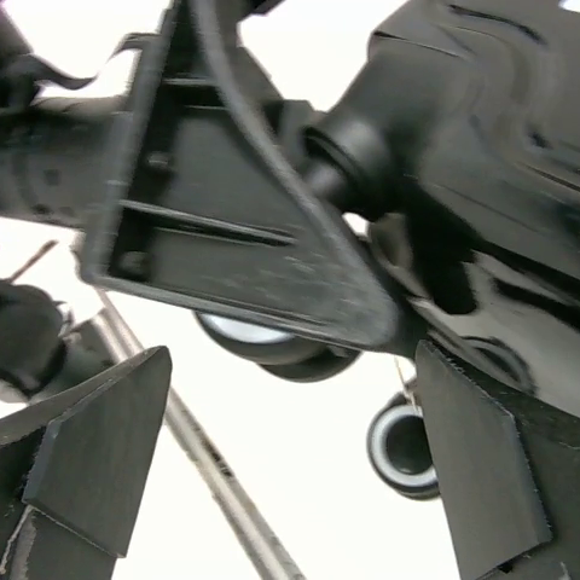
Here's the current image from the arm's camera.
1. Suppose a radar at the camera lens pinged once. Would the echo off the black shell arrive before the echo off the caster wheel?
Yes.
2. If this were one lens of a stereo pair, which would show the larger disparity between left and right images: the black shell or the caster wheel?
The black shell.
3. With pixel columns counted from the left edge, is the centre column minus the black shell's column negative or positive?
Negative.
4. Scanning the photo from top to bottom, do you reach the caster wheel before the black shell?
No.
